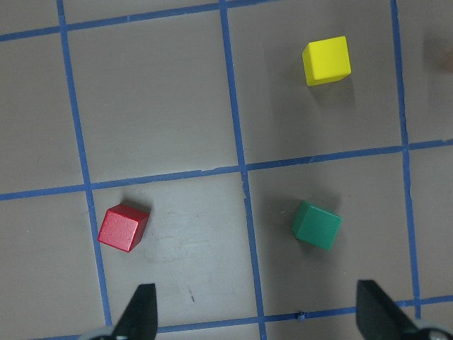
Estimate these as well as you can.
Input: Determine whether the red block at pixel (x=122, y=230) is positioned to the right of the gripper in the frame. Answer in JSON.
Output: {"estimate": false}
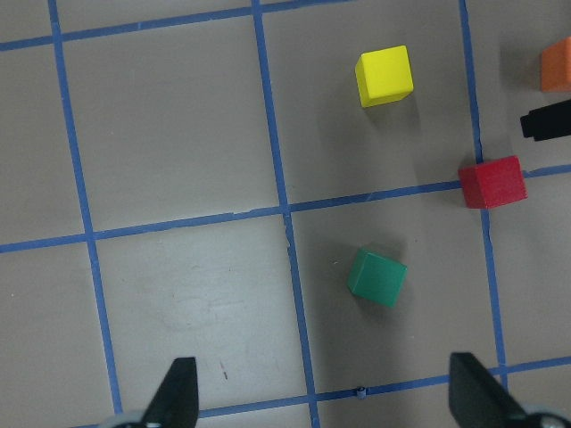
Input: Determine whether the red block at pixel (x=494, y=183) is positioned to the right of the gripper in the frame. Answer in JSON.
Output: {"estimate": true}
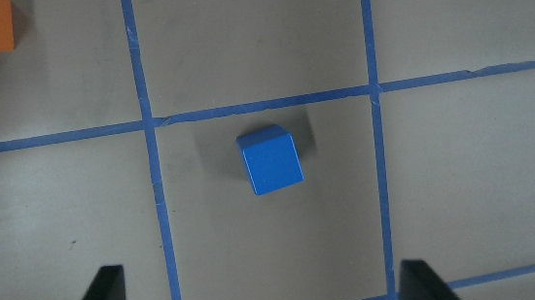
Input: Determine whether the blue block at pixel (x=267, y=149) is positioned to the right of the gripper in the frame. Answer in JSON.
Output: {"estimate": true}
